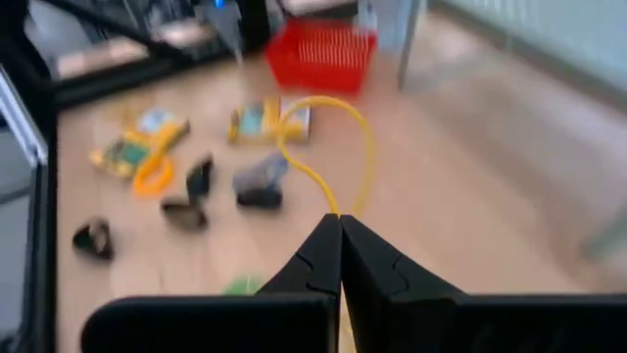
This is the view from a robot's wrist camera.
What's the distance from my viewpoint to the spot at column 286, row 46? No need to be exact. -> 20 in
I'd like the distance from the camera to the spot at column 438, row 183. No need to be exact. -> 14 in
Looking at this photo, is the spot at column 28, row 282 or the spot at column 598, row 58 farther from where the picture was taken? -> The spot at column 28, row 282
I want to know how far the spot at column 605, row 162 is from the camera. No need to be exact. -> 15 in
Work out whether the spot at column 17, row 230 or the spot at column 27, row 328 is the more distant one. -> The spot at column 17, row 230
